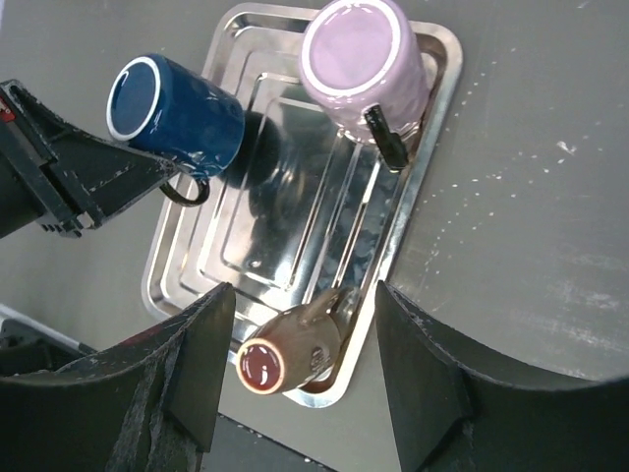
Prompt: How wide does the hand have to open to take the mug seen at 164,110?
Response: roughly 72 mm

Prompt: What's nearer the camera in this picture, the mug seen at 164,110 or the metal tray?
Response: the mug

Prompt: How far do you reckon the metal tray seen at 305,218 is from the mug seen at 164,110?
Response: roughly 152 mm

